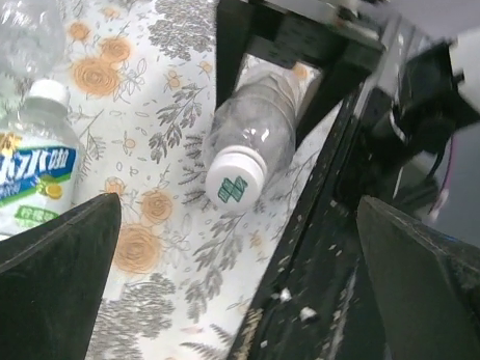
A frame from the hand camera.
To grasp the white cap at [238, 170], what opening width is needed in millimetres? 28 mm
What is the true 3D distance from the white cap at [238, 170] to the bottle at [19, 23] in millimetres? 219 mm
